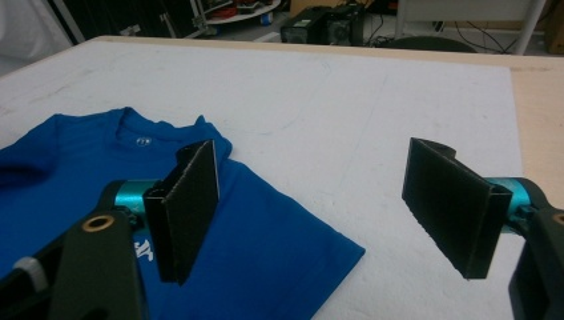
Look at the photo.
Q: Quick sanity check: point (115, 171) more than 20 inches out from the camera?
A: no
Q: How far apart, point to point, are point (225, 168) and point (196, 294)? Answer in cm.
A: The distance is about 10.3 centimeters.
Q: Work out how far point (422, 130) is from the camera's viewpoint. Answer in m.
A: I'd say 0.264 meters.
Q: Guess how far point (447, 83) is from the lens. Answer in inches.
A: About 12.5 inches.
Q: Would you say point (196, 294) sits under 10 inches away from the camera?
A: yes
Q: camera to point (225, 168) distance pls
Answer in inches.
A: Depth: 9.6 inches.
